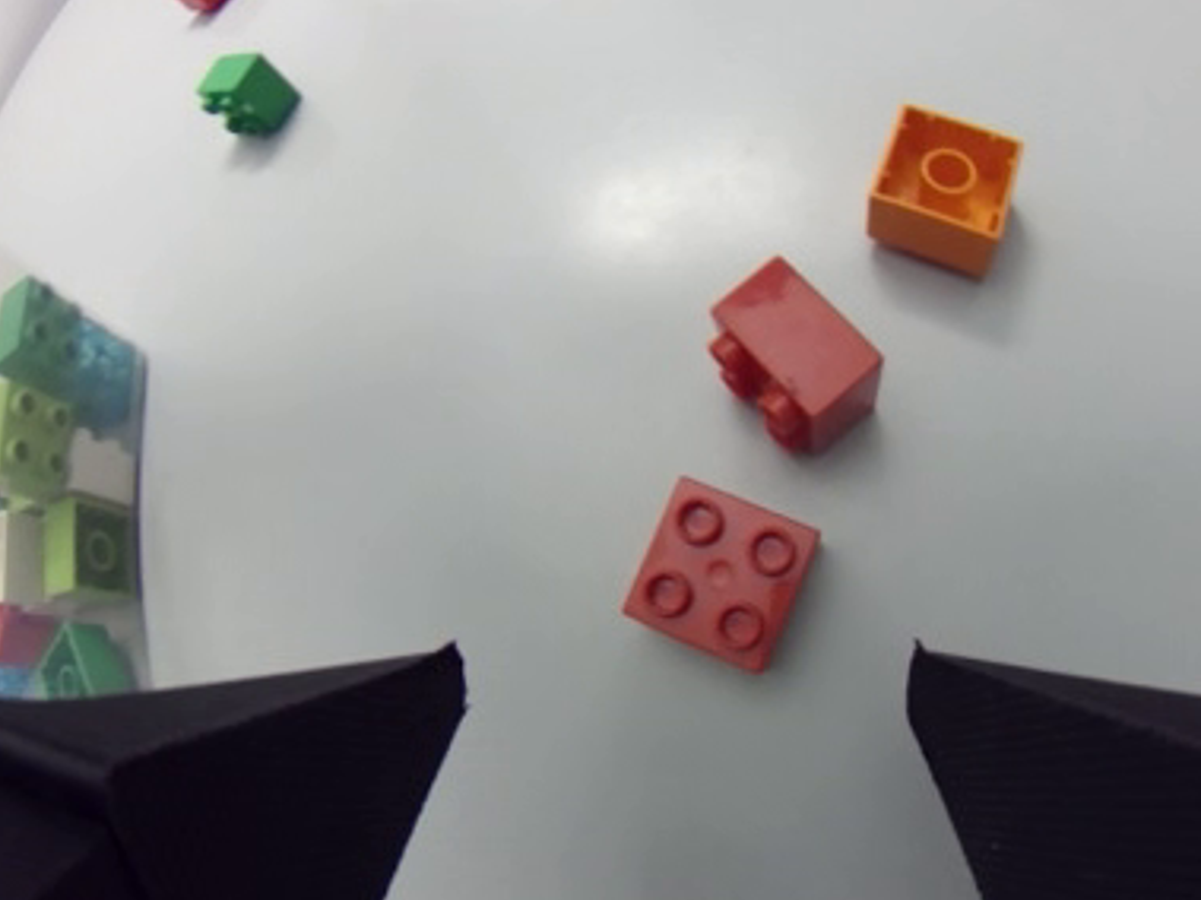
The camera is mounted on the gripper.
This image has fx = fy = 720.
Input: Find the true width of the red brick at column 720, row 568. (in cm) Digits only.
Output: 3.2
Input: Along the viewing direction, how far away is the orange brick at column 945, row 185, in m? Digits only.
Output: 0.158
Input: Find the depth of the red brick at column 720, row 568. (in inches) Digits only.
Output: 5.6
